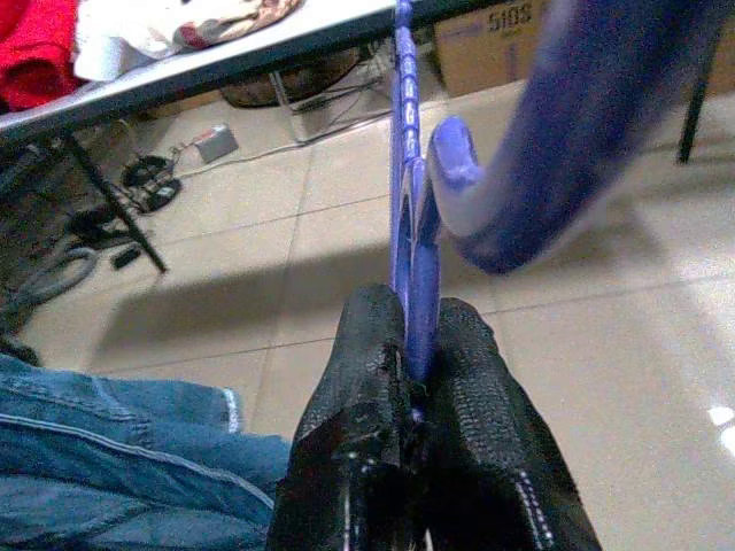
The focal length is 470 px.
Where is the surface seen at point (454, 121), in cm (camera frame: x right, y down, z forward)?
(1.4, -2.4, 7.4)

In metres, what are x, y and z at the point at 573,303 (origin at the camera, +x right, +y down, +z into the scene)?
(0.422, 0.069, 0.952)

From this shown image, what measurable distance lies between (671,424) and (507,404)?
0.87 meters

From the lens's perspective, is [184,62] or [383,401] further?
[184,62]

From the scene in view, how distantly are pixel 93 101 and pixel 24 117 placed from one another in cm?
8.2

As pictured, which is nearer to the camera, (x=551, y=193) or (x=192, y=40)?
(x=551, y=193)

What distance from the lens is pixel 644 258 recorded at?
0.98 meters

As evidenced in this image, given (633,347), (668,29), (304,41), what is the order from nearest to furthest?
(668,29) < (304,41) < (633,347)

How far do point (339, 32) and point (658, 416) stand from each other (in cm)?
76.6

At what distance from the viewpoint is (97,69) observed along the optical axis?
0.49m

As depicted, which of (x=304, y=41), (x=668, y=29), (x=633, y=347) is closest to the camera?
(x=668, y=29)

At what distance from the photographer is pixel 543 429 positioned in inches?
2.45

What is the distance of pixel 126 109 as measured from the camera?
1.624ft

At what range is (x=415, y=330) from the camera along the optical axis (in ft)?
0.24

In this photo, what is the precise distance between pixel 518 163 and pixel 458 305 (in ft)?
0.10

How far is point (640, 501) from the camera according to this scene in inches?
27.33

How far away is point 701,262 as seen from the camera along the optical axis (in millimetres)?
936

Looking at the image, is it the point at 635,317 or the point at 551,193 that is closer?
the point at 551,193

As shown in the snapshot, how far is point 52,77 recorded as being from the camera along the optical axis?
0.50 meters

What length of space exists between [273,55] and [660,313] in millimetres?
837

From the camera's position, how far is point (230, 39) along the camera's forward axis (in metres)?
0.48

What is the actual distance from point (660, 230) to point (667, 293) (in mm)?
179

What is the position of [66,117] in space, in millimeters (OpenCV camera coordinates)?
(-321, -162, 493)
